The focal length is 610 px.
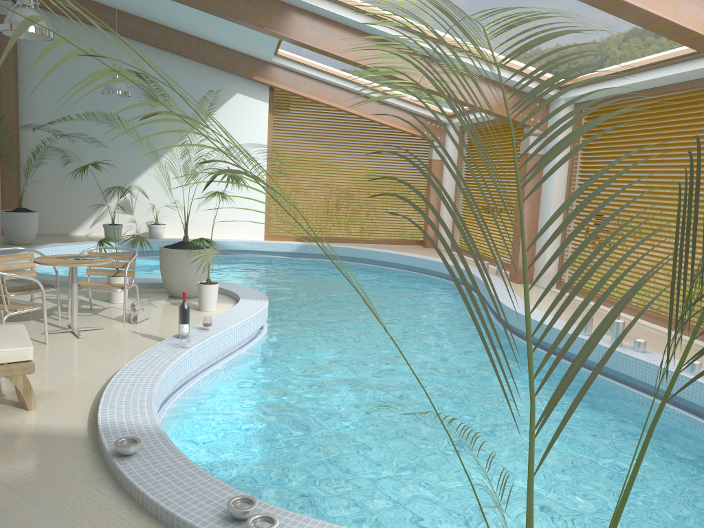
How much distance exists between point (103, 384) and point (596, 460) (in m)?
3.65

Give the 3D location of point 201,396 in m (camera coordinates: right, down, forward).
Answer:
(-1.28, 1.12, 5.16)

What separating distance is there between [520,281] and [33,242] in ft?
31.4

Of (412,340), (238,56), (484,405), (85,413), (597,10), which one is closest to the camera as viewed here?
(85,413)

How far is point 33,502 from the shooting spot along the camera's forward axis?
9.69 ft

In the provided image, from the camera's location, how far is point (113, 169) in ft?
45.5

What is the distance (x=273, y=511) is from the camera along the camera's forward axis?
112 inches

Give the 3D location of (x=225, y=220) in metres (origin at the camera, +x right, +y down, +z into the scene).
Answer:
(-3.02, -1.04, 14.52)

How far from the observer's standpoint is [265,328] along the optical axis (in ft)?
24.5

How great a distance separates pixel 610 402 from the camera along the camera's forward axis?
5.55m

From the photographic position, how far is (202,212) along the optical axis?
14.4m

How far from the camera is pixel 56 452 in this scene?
3.48 metres

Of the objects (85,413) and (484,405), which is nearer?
(85,413)

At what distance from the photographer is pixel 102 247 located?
22.4 feet

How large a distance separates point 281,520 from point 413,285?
860 centimetres

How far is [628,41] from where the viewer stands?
54.3ft

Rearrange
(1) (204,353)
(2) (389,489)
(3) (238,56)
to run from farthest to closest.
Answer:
1. (3) (238,56)
2. (1) (204,353)
3. (2) (389,489)

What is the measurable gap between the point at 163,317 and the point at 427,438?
3.53 metres

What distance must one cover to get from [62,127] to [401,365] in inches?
426

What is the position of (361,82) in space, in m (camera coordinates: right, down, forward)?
(0.23, -4.13, 13.89)

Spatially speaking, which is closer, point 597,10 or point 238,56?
point 238,56

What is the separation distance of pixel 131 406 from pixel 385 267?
9646 mm
